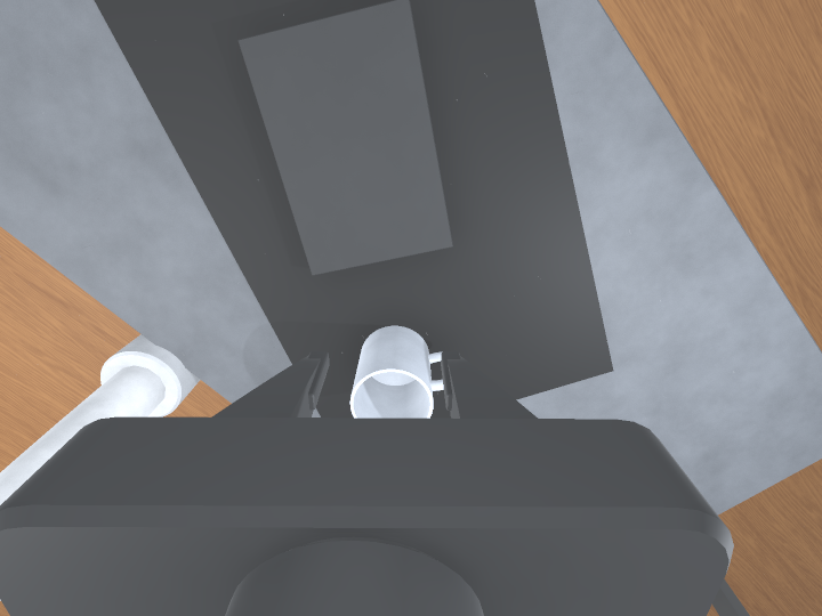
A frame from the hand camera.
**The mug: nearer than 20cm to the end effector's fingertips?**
no

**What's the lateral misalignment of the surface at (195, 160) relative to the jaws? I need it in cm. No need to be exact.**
left: 19cm

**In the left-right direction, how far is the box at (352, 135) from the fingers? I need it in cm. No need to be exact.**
left: 4cm

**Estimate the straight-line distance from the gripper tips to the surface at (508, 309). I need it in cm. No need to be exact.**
31cm

